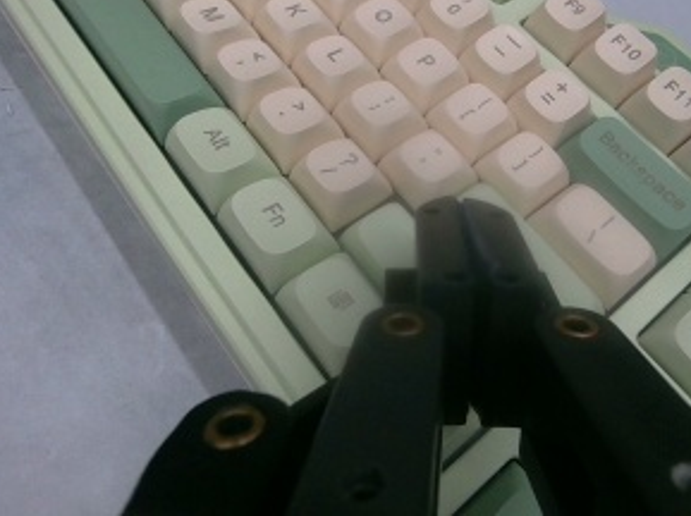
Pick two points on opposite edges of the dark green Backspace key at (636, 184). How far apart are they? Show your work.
True size ≈ 3.6 cm
Edges: (583, 128), (688, 239)
Size in pixels = sqrt((688 - 583)^2 + (239 - 128)^2) = 153 px
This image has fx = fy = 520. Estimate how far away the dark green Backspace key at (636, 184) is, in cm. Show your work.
Distance = focal length * true size / size in pixels = 520 * 3.6 / 153 = 12.2 cm
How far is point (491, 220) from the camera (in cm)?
9.2
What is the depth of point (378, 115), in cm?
12.5
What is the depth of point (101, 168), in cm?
13.9
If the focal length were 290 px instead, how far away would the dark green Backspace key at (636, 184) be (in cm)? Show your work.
Distance = focal length * true size / size in pixels = 290 * 3.6 / 153 = 6.8 cm
